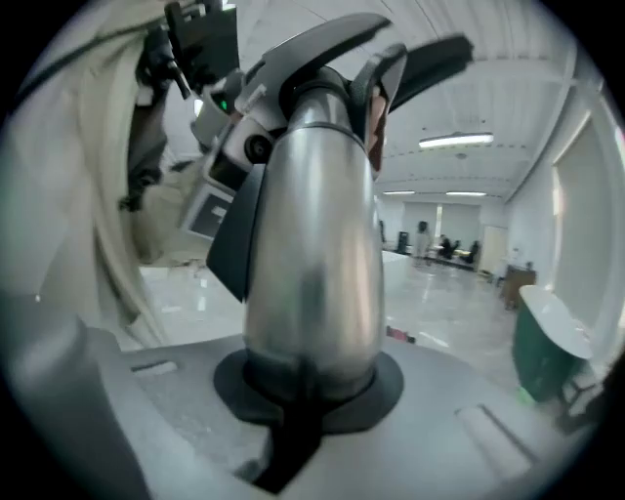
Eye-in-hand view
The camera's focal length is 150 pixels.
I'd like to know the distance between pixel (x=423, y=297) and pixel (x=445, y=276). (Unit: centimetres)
208.9 centimetres
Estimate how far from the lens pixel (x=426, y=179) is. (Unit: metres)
3.881 metres
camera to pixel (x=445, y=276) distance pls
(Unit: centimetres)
324.9 centimetres
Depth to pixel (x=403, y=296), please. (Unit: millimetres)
2199 millimetres
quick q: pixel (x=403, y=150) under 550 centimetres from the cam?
Yes
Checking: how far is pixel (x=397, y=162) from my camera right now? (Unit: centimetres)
332.9 centimetres
